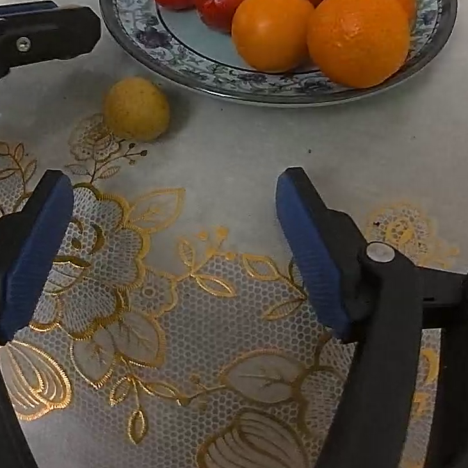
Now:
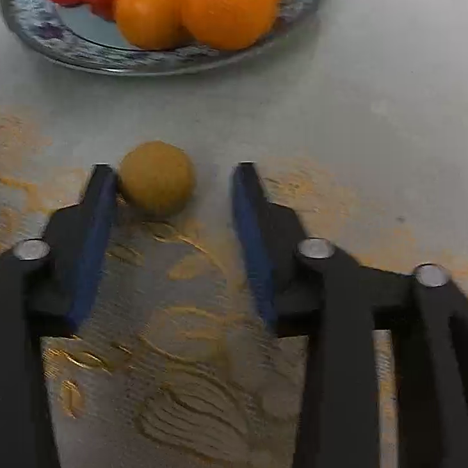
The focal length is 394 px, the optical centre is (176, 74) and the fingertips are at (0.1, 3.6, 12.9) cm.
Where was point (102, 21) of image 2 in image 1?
[213, 32]
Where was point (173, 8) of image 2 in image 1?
[299, 32]
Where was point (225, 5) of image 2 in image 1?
[359, 37]
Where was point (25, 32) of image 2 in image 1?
[128, 38]
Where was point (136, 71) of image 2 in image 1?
[252, 98]
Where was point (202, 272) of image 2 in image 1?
[295, 314]
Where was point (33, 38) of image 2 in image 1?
[138, 46]
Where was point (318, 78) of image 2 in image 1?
[434, 119]
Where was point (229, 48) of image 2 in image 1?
[358, 85]
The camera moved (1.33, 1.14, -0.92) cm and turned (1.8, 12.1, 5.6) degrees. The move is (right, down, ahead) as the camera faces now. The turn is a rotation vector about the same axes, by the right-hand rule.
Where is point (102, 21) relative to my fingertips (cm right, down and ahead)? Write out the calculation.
Match in image 1: (213, 32)
Lens distortion: too large to triangulate
Estimated depth ≈ 18.3 cm
Right of the camera = (x - centre x) * depth / focal length = (102 - 176) * 18.3 / 394 = -3.4 cm
Down from the camera = (y - centre y) * depth / focal length = (21 - 74) * 18.3 / 394 = -2.5 cm
From the fingertips = (right, down, depth) - fingertips = (-3.4, -2.5, 18.3) - (0.1, 3.6, 12.9) = (-3.5, -6.1, 5.4) cm
Would closing now pinch that exact spot? no
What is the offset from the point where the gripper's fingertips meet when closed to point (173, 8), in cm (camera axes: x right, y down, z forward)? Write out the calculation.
Match in image 1: (299, 32)
Lens distortion: too large to triangulate
Estimated depth ≈ 14.8 cm
Right of the camera = (x - centre x) * depth / focal length = (173 - 176) * 14.8 / 394 = -0.1 cm
Down from the camera = (y - centre y) * depth / focal length = (8 - 74) * 14.8 / 394 = -2.5 cm
From the fingertips = (right, down, depth) - fingertips = (-0.1, -2.5, 14.8) - (0.1, 3.6, 12.9) = (-0.2, -6.1, 1.9) cm
Would closing now pinch that exact spot? no
